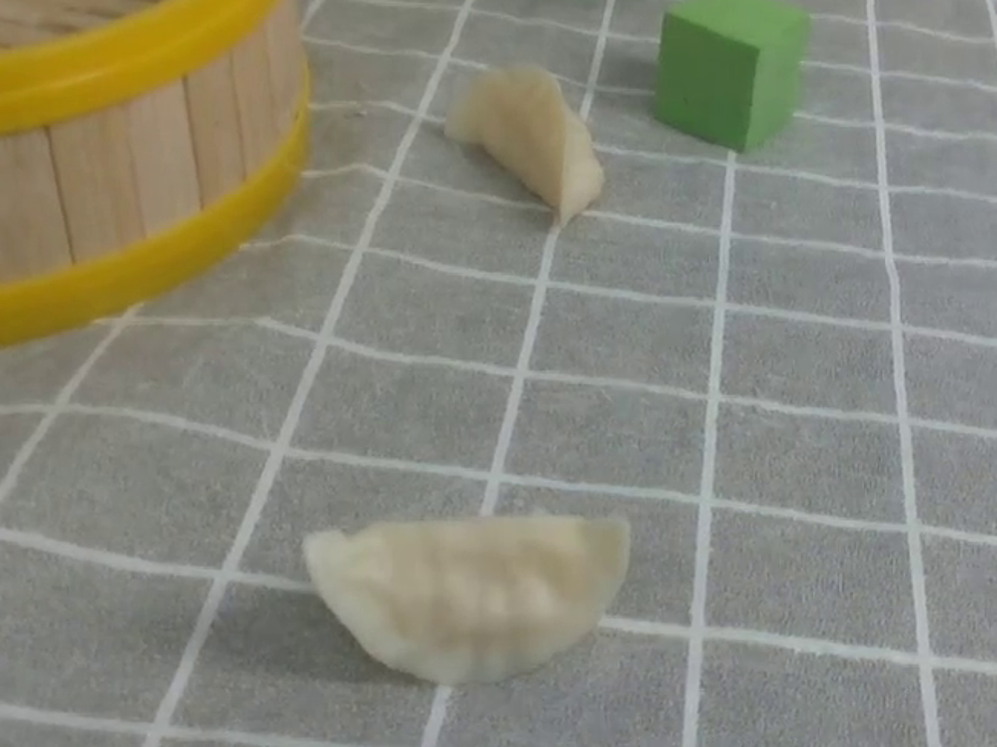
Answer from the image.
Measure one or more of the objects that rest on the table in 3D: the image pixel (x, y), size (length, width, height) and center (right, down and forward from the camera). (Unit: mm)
1. white half-round piece: [480, 599], [58, 22, 23], [-5, 44, 267] mm

